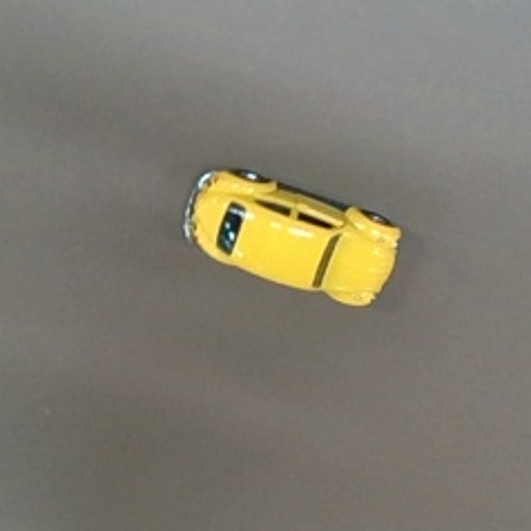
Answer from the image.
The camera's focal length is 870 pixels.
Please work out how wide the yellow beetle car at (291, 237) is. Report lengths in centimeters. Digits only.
4.7
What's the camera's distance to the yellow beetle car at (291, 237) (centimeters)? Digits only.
41.9
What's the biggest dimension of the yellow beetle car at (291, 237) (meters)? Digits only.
0.108
